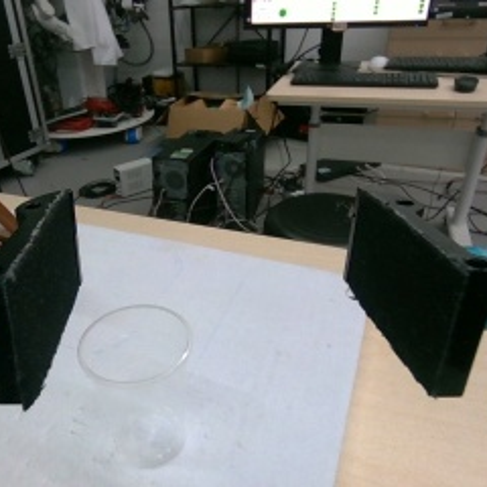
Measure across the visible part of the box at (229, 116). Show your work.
Physical span ≈ 70.5 cm
Opposite edges: (168, 118), (280, 115)
Apparent span = √((280 - 168)² + (118 - 115)²) = 112 px
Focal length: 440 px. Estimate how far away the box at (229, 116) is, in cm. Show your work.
Distance = focal length · physical span / apparent span = 440 · 70.5 / 112 = 277.0 cm
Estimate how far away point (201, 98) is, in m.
2.97
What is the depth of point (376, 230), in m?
0.10
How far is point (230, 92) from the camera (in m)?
3.51
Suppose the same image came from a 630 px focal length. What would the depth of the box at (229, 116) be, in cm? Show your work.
Distance = focal length · physical span / apparent span = 630 · 70.5 / 112 = 396.6 cm
